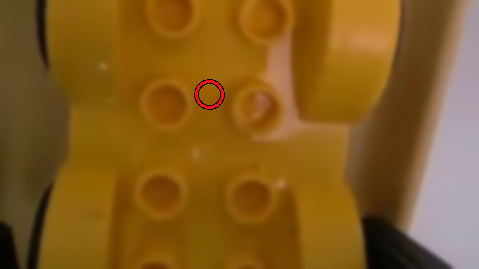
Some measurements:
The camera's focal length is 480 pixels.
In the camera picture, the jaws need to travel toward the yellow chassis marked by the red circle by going up.
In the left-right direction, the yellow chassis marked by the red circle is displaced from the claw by 0.004 metres to the right.
